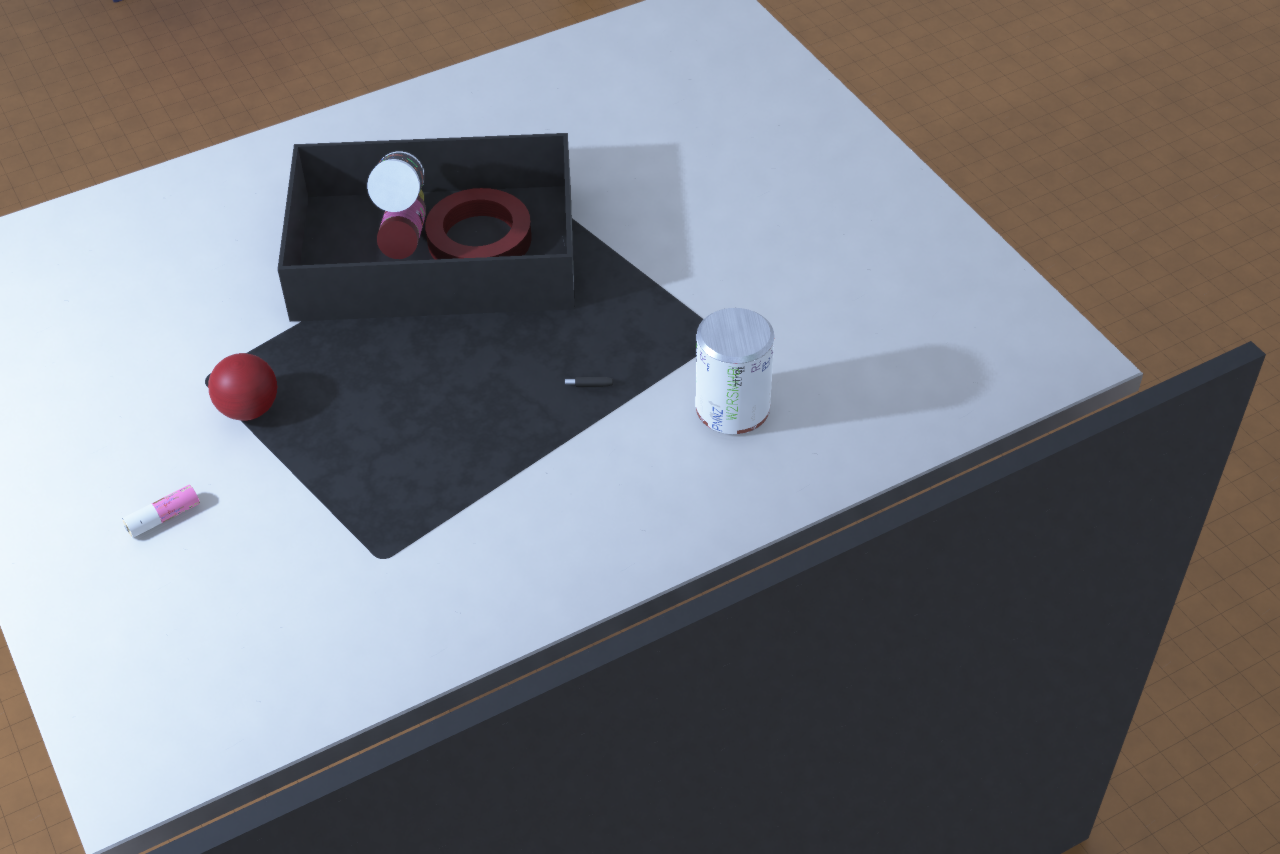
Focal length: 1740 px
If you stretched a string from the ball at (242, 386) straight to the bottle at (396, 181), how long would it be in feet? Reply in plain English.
Approximately 0.9 ft.
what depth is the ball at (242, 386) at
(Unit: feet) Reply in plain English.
It's 5.5 ft away.
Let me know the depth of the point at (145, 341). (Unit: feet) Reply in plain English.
Estimated at 5.9 ft.
